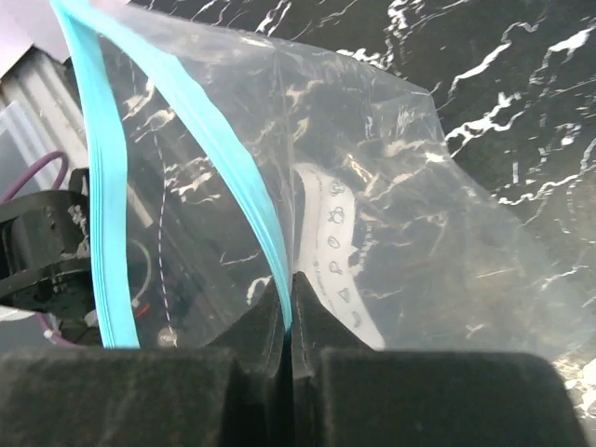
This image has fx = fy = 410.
Find out if the spot at pixel x=559, y=188 is farther than 400 mm from the camera No
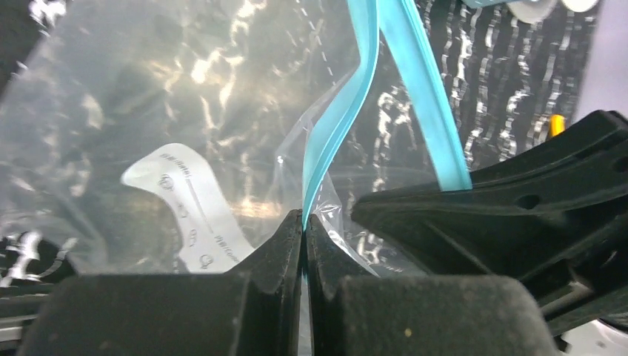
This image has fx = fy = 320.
Find out if the spot at pixel x=482, y=170 is farther than 300 mm from the camera No
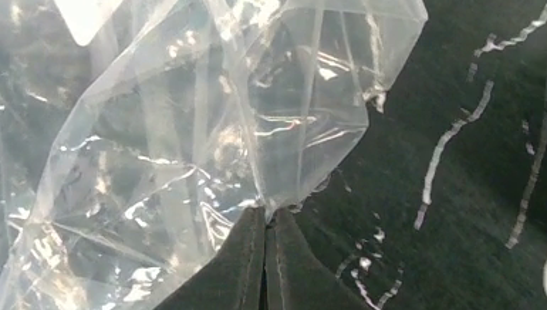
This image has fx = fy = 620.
Find out if the spot at pixel x=286, y=276 is farther than 160 mm from the camera No
